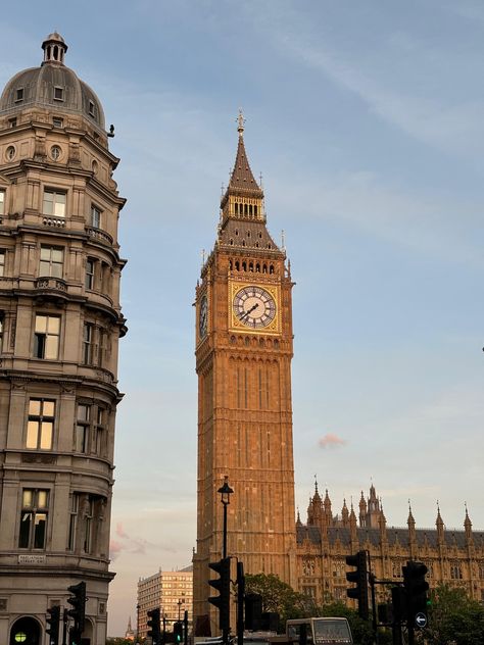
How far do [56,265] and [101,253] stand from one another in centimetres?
245

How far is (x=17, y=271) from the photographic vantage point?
40969mm

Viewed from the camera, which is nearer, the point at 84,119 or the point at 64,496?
the point at 64,496

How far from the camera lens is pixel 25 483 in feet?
125

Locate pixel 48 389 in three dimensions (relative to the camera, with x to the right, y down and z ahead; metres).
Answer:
(-8.53, 2.95, 39.78)

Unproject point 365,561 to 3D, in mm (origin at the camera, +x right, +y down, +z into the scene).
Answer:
(3469, 6751, 25453)

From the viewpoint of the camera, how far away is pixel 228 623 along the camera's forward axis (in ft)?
85.3

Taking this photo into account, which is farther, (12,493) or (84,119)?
(84,119)

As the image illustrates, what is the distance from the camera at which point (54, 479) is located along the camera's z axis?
127 feet

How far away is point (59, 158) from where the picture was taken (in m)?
44.1

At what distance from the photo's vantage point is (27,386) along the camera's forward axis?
39.3 meters

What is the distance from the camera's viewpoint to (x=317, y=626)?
51.2m

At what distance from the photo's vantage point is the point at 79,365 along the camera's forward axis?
4047cm

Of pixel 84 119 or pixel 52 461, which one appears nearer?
pixel 52 461

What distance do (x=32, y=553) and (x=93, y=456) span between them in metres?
5.07

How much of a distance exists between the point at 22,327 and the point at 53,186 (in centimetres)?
736

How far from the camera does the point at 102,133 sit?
4772 cm

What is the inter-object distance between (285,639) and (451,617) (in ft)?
96.3

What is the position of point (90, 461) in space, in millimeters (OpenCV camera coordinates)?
(-6729, 6185, 40062)

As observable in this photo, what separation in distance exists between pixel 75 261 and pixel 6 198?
464cm

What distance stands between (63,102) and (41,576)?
76.7 feet
